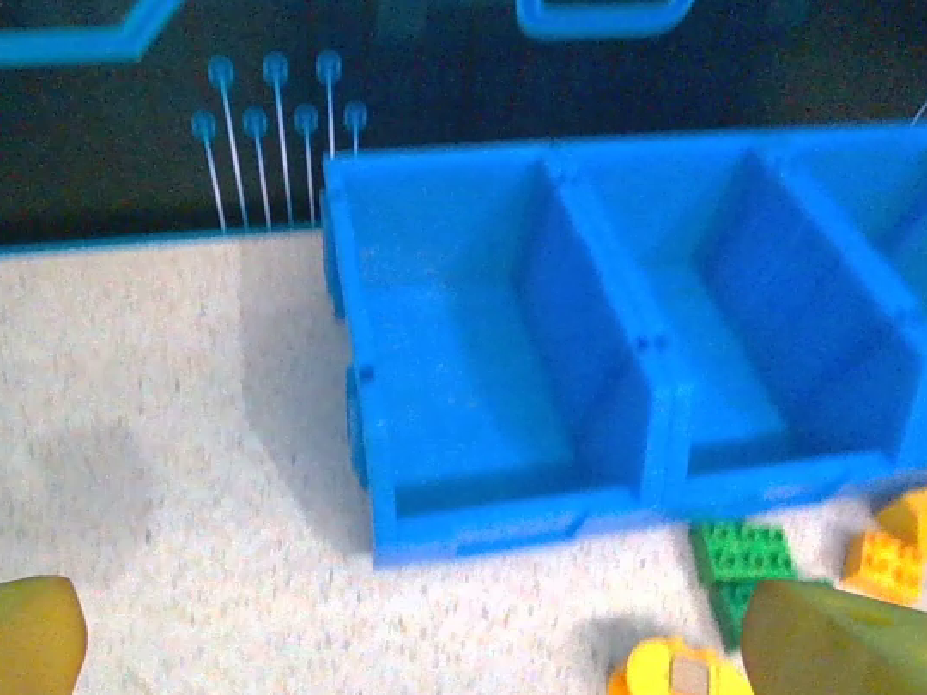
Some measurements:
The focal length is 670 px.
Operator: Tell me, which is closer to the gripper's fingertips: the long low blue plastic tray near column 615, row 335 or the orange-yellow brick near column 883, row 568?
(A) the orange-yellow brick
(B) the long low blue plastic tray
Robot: B
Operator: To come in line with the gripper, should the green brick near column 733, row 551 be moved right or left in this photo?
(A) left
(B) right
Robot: A
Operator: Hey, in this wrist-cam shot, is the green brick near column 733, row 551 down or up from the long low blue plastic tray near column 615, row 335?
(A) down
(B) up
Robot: A
